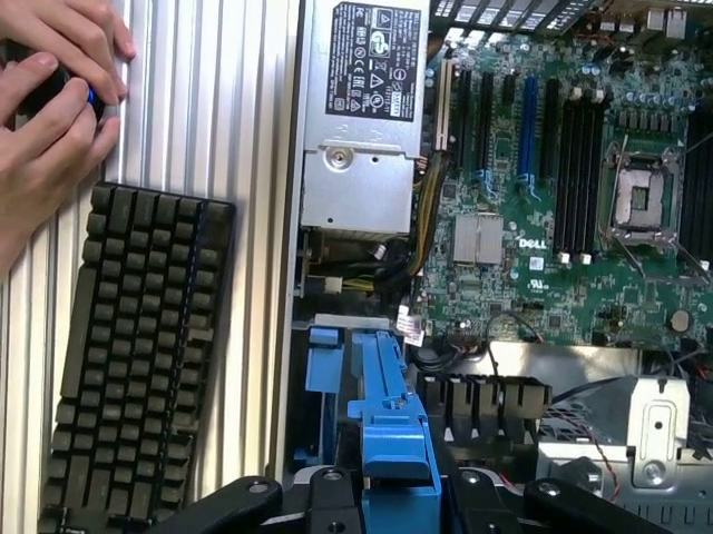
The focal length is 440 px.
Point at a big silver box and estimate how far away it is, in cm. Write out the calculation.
Position in the image: (358, 184)
Edge pixels: (308, 111), (421, 118)
Size in the image = √((421 − 308)² + (118 − 111)²) = 113 px
Real size ≈ 6.5 cm
Distance from the camera = focal length × real size ÷ size in the image = 440 × 6.5 ÷ 113 = 25.3 cm
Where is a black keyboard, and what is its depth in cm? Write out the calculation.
Position in the image: (152, 273)
Edge pixels: (66, 356), (205, 379)
Size in the image = √((205 − 66)² + (379 − 356)²) = 141 px
Real size ≈ 12.1 cm
Distance from the camera = focal length × real size ÷ size in the image = 440 × 12.1 ÷ 141 = 37.8 cm
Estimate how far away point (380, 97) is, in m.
0.250
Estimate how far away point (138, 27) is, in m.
0.406
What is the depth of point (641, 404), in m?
0.336
